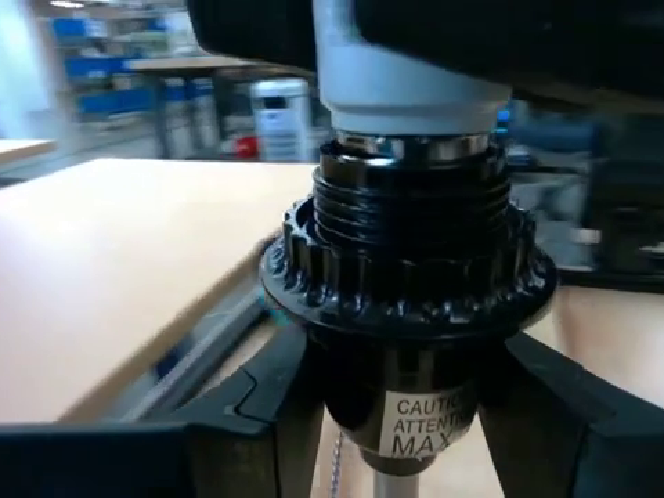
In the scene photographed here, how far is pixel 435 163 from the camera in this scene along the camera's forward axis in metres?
0.07

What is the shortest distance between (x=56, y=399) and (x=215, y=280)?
21.7cm

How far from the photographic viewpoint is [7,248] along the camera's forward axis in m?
0.69

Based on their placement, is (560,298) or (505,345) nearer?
(505,345)

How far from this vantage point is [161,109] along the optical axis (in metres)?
2.79

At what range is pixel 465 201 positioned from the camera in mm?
70

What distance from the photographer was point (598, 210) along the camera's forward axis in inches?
18.44

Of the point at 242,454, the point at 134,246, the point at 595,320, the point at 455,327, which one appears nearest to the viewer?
the point at 242,454

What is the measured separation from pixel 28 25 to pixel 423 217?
566.6 cm

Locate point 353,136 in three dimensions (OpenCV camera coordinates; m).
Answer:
(0.004, -0.018, 0.072)

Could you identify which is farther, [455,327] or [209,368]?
[209,368]

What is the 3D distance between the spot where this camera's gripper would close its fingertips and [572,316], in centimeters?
41.2

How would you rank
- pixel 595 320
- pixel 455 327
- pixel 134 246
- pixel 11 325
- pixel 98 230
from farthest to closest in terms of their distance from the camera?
pixel 98 230
pixel 134 246
pixel 11 325
pixel 595 320
pixel 455 327

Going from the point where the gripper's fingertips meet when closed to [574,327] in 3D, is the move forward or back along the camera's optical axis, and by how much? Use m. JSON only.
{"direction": "forward", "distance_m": 0.320}

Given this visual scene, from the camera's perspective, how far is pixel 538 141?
279.1 cm

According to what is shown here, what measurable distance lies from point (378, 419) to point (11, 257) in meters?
0.74

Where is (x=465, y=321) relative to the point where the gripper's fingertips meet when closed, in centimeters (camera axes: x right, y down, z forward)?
(0.5, -0.9, -3.9)

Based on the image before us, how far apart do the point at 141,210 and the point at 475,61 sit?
2.785ft

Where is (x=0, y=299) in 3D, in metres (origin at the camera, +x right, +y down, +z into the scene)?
(-0.390, 0.060, 0.546)

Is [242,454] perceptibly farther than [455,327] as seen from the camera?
No

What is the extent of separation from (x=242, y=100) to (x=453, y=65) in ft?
11.66

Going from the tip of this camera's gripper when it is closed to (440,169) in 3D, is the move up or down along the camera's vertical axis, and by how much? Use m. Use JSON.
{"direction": "up", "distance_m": 0.032}

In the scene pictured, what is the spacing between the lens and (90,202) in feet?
2.92

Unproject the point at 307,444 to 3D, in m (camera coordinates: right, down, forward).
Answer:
(-0.004, 0.034, 0.078)

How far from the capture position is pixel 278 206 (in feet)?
2.63

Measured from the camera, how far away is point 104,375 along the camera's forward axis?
0.40 metres

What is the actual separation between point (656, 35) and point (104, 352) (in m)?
0.47
